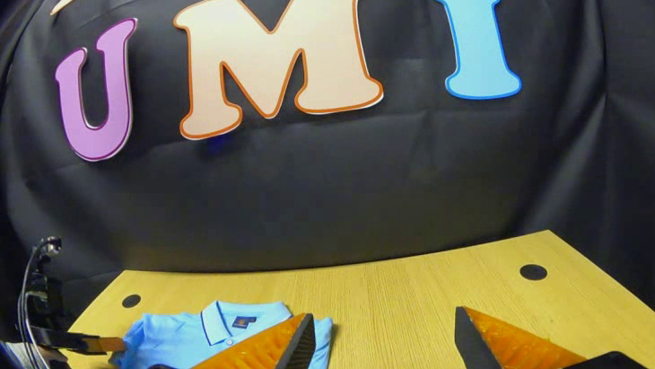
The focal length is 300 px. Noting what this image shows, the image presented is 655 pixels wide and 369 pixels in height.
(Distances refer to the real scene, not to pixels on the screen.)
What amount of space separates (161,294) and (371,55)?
2.241ft

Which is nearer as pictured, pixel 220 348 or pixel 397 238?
pixel 220 348

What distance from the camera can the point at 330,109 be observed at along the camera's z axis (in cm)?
46.8

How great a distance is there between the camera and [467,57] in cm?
44.4

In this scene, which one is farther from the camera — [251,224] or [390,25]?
[251,224]

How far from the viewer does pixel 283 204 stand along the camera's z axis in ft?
1.703

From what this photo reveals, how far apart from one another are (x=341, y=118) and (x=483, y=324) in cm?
42.4

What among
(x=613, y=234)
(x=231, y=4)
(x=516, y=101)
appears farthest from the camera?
(x=613, y=234)

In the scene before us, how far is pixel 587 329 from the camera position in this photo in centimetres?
22.3

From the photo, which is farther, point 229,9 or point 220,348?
point 229,9

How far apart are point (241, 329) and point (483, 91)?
2.130ft

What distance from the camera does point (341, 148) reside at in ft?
1.598

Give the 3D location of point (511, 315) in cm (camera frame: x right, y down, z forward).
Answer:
(26.0, 22.0, 31.4)

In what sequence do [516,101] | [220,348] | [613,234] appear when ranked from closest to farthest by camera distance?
[220,348], [516,101], [613,234]

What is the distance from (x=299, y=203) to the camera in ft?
1.701

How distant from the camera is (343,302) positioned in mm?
447

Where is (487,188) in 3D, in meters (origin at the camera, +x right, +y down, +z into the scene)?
(0.318, 0.007, 0.510)

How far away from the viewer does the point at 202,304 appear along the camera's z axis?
482 mm

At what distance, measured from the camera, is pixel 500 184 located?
0.509 meters

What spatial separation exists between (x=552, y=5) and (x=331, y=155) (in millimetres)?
688

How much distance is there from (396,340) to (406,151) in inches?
13.88

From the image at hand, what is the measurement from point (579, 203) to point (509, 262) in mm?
356

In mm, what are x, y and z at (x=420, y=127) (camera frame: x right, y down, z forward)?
(160, -116, 477)
